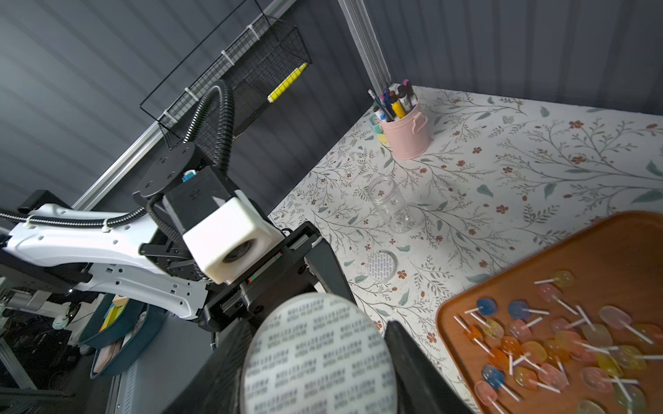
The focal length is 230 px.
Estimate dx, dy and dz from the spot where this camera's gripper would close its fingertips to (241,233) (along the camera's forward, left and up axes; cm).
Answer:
(1.1, 3.7, 3.8)

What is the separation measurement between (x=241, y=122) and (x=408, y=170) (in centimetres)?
40.7

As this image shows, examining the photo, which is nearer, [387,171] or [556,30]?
[556,30]

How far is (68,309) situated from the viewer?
3.379 feet

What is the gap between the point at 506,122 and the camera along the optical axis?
48.1 cm

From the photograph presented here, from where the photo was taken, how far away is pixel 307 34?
2.166 ft

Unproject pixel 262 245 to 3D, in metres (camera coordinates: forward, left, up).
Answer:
(0.126, 0.032, -0.021)

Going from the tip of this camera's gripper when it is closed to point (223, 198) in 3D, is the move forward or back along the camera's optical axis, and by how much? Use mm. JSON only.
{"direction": "forward", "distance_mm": 18}

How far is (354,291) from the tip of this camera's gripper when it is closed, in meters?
0.401

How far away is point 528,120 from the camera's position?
45.5 centimetres

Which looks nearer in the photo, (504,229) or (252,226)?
(252,226)

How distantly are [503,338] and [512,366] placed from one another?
0.029 metres

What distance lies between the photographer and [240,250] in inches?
4.64

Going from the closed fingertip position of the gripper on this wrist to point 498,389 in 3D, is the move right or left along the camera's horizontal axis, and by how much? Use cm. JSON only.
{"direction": "right", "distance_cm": 22.2}

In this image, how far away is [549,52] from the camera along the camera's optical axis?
0.413 metres

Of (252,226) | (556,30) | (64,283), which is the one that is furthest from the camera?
(556,30)

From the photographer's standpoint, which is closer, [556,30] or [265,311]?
[265,311]

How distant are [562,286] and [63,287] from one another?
2.262 ft

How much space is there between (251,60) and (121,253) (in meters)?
0.528

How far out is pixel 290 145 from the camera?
0.778m

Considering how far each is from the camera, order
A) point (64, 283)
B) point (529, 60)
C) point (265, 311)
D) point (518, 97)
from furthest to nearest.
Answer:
point (518, 97) > point (529, 60) > point (64, 283) > point (265, 311)

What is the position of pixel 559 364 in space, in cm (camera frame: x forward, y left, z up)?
(27.4, -28.2, -17.8)

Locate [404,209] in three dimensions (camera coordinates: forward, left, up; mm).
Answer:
(477, -172, -11)

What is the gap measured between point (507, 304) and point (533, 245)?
0.096m

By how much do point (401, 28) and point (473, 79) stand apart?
23.0cm

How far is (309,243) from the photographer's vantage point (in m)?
0.174

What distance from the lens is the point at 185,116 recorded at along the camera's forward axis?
59.4 cm
